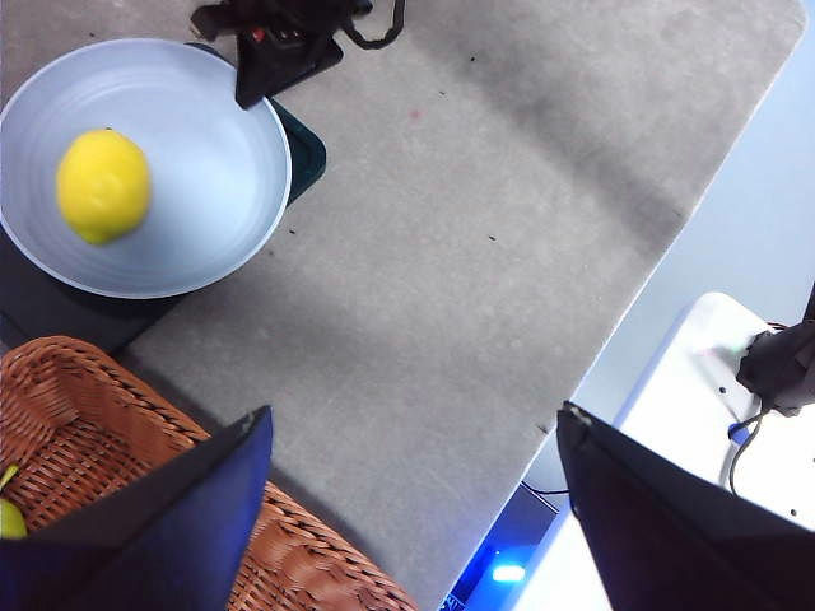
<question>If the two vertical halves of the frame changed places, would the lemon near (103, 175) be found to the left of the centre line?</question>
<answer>no</answer>
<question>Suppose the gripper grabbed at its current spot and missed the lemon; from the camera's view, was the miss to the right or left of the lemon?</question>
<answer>right</answer>
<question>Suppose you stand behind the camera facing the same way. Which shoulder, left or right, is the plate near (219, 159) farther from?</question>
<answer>right</answer>
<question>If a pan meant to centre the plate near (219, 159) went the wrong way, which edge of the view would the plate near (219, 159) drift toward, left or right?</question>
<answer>left</answer>
